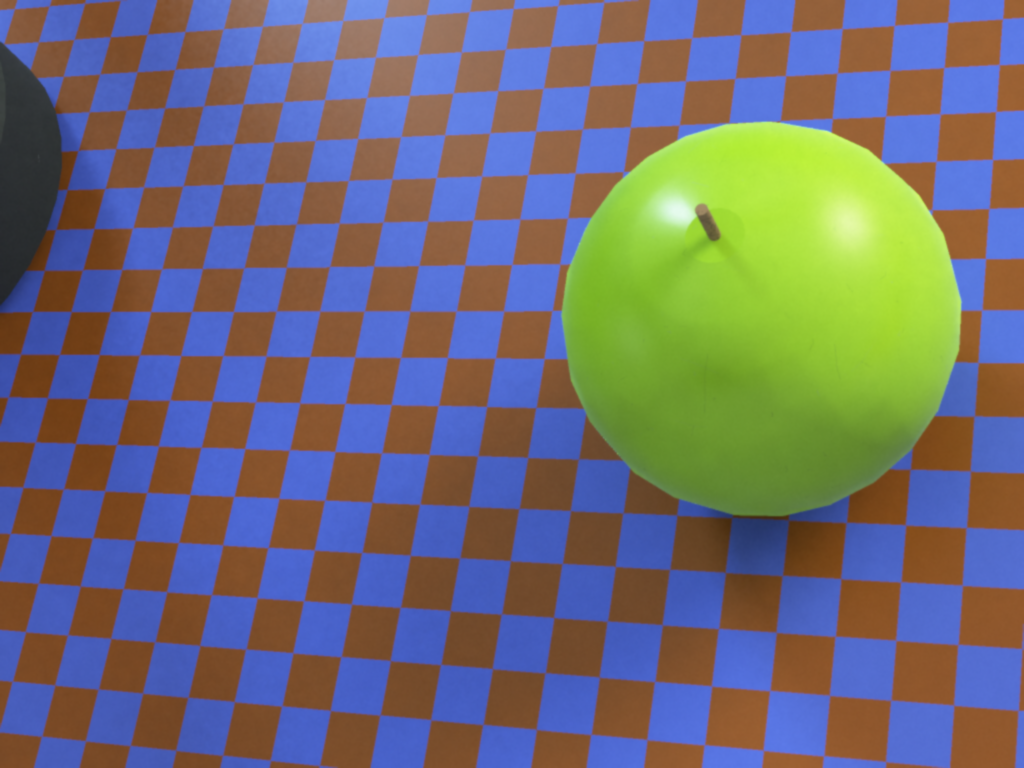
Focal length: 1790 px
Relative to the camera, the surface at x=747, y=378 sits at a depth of 0.330m.
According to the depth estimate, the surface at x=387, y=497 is 0.423m from the camera.
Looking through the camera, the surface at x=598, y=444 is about 0.410m away.
